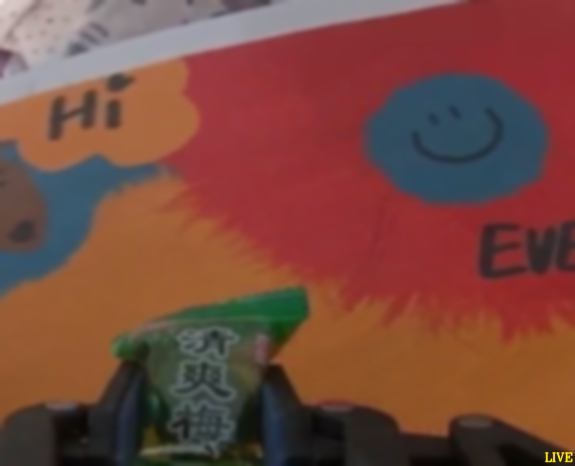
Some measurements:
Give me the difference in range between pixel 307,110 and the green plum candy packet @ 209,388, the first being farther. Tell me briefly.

22.1cm more distance.

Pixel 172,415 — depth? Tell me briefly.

Roughly 12.5cm.

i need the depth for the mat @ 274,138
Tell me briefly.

Roughly 34.1cm from the viewpoint.

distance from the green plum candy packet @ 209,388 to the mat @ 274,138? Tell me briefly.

Approximately 22.9cm.

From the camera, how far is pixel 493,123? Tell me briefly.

32.2cm or so.

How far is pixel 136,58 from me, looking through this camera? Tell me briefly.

Approximately 40.5cm.

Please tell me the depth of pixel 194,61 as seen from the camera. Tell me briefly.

Pixel 194,61 sits about 39.0cm away.

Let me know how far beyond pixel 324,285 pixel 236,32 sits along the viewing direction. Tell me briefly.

11.9cm behind.

